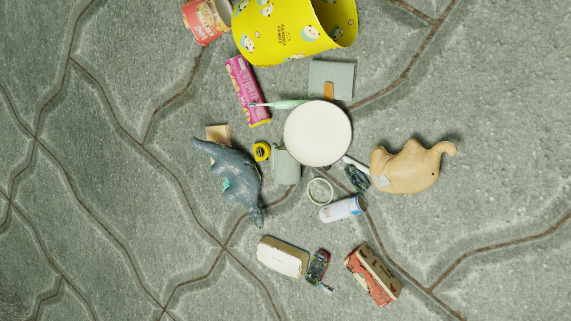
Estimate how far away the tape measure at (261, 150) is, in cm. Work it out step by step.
Edge pixels: (261, 141), (261, 161)
Real size: about 6.0 cm
Apparent size = 161 - 141 = 20 px
Focal length: about 410 px
Depth = focal length * real size / apparent size = 410 * 6.0 / 20 = 123.0 cm
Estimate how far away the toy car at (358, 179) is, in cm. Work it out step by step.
Edge pixels: (347, 164), (365, 191)
Real size: about 9.2 cm
Apparent size = sqrt((365 - 347)^2 + (191 - 164)^2) = 32 px
Depth = focal length * real size / apparent size = 410 * 9.2 / 32 = 117.9 cm
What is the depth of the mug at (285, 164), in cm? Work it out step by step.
Edge pixels: (283, 145), (283, 184)
Real size: about 11.7 cm
Apparent size = 184 - 145 = 39 px
Depth = focal length * real size / apparent size = 410 * 11.7 / 39 = 123.0 cm
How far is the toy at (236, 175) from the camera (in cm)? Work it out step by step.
Edge pixels: (204, 140), (259, 228)
Real size: about 32.8 cm
Apparent size = sqrt((259 - 204)^2 + (228 - 140)^2) = 104 px
Depth = focal length * real size / apparent size = 410 * 32.8 / 104 = 129.3 cm
